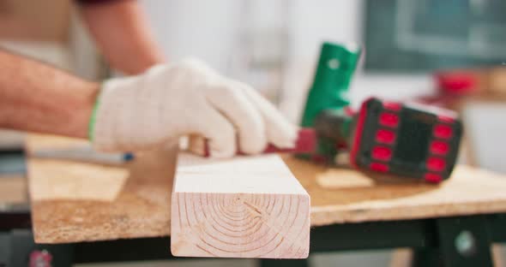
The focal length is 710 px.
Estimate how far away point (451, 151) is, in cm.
62.8
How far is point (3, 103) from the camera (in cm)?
65.3
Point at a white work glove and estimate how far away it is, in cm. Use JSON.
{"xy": [186, 112], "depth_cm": 60.5}
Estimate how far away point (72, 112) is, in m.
0.653
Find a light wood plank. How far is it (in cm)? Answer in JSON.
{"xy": [237, 209], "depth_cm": 45.7}
